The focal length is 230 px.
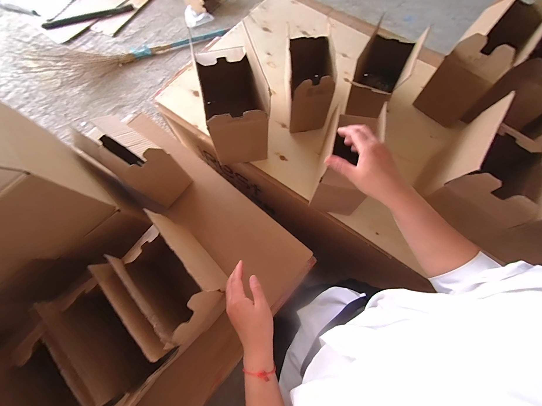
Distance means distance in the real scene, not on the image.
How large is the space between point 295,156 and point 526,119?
2.014 ft

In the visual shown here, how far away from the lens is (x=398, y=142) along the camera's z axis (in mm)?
734

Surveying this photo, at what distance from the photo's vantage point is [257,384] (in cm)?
31.9

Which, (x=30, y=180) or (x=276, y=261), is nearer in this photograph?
(x=30, y=180)

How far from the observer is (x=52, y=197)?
0.333 meters

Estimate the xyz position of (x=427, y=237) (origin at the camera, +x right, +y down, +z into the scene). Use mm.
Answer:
(228, 50, 333)

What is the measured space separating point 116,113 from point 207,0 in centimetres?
143.8

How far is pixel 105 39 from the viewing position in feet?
6.635

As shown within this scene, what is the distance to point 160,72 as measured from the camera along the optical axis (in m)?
1.866

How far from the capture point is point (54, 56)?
1.790 meters

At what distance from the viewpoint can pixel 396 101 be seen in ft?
2.286

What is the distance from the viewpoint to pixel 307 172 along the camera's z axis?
621 millimetres

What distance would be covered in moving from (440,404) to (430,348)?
50 millimetres

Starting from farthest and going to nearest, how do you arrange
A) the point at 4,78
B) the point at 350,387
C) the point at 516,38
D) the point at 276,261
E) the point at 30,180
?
1. the point at 4,78
2. the point at 516,38
3. the point at 276,261
4. the point at 30,180
5. the point at 350,387

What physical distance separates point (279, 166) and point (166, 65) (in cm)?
185.1

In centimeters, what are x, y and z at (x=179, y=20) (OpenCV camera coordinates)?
(-88.4, -176.1, 219.7)

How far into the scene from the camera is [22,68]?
5.853 ft

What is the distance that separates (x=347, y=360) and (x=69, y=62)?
261.7 cm

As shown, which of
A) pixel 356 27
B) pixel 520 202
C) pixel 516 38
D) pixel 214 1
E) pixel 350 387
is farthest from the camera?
pixel 214 1

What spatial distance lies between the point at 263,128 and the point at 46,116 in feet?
6.924

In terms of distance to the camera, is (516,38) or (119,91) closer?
(516,38)

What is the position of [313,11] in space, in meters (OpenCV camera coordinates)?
(0.159, -0.715, 0.850)

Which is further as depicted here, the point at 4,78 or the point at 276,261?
the point at 4,78
